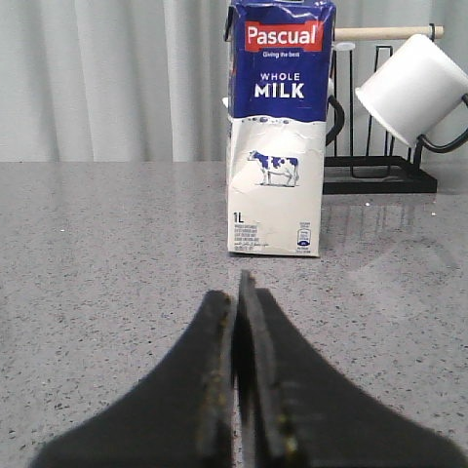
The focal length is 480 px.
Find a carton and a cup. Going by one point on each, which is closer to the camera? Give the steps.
Carton: at (280, 53), depth ≈ 33.9 cm
Cup: at (414, 90), depth ≈ 49.3 cm
Depths: 33.9 < 49.3
Answer: carton
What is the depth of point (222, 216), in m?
0.489
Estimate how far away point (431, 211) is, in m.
0.501
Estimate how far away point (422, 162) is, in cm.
70.4
